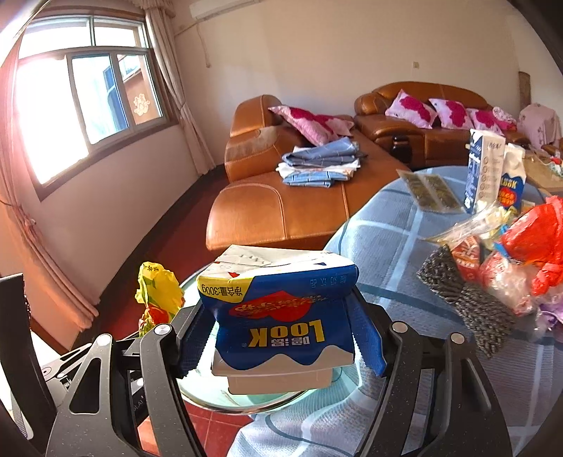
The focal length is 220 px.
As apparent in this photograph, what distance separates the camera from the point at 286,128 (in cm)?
130.2

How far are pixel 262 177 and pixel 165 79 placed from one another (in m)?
1.925

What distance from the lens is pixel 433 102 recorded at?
1.588m

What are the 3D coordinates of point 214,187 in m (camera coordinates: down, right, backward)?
(-0.496, -0.738, -2.387)

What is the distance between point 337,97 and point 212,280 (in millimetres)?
2660

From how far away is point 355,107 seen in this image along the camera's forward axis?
81.75 inches

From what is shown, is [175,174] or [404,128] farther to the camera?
[175,174]

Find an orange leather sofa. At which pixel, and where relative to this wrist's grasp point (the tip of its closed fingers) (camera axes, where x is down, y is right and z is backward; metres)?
(282, 207), offset (-0.129, 0.013, -0.750)

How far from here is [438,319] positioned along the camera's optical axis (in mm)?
142

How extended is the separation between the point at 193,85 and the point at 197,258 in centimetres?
219.3

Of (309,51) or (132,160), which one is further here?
(309,51)

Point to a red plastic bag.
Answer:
[538, 239]

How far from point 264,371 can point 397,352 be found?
60 millimetres

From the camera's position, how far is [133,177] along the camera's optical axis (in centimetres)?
147.9

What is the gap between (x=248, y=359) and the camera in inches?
3.61

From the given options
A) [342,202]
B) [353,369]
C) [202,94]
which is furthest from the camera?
[202,94]

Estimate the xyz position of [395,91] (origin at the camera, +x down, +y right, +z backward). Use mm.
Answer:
(-1491, 1253, -1722)

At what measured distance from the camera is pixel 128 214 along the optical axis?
141.3cm

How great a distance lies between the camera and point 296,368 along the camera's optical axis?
0.285 ft
